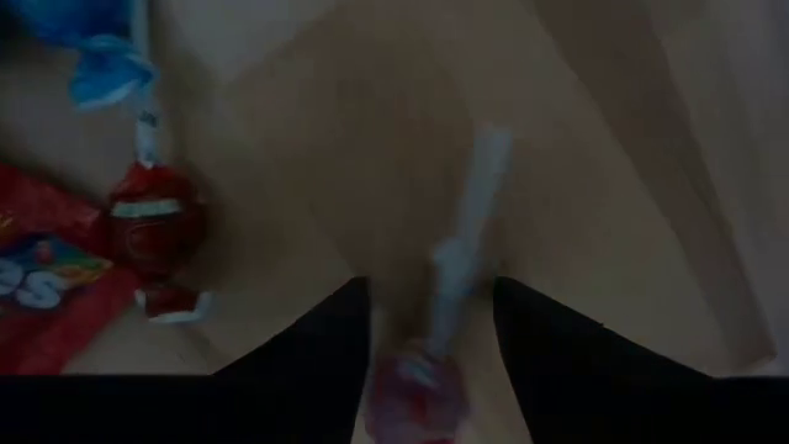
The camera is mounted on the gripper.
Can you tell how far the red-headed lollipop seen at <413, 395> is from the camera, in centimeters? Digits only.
10.9
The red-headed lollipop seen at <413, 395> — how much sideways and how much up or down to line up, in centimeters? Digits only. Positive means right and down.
(-0.6, 2.6)
